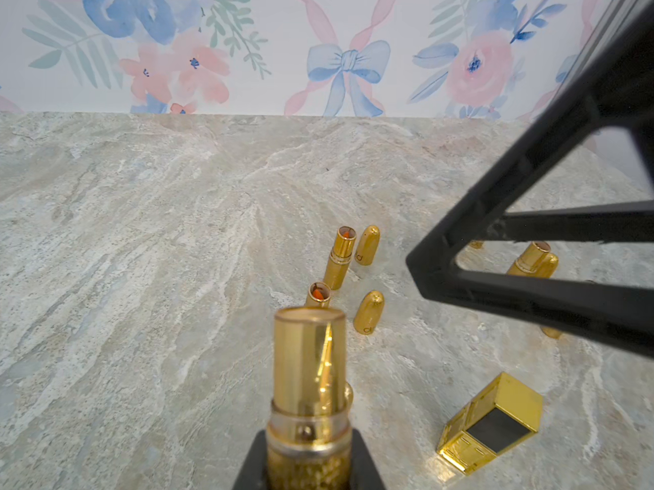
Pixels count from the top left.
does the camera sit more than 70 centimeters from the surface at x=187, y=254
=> no
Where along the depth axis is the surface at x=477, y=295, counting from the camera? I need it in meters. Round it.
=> 0.10
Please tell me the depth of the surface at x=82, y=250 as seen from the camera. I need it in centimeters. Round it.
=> 29
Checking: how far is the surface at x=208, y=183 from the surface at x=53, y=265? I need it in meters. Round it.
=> 0.17
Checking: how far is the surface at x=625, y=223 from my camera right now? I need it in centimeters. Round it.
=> 12
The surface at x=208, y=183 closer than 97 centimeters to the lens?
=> yes
